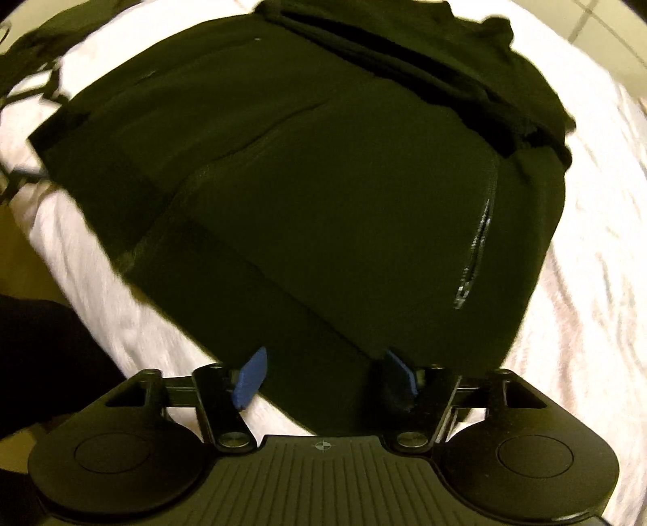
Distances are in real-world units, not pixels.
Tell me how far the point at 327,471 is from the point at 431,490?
20 mm

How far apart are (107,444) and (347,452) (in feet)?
0.173

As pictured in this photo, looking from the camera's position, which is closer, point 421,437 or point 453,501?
point 453,501

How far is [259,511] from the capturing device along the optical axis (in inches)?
1.50

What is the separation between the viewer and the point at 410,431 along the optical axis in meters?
0.061

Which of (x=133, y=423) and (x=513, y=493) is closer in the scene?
(x=513, y=493)

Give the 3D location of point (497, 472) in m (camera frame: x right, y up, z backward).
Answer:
(0.034, -0.037, -0.042)

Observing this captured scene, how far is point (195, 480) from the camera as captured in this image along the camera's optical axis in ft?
0.141

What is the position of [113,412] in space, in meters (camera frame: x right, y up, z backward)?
(-0.053, -0.034, -0.058)

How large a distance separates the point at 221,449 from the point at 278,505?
2.0cm

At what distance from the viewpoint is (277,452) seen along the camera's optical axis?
2.14 inches

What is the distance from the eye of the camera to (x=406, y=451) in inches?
2.13

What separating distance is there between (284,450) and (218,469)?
15 millimetres

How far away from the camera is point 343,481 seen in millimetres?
46

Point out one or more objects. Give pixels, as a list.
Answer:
- bed [585, 283]
- jacket [323, 173]

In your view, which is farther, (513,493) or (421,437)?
(421,437)

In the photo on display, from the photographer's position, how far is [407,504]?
0.129ft

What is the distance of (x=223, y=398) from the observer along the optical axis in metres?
0.075
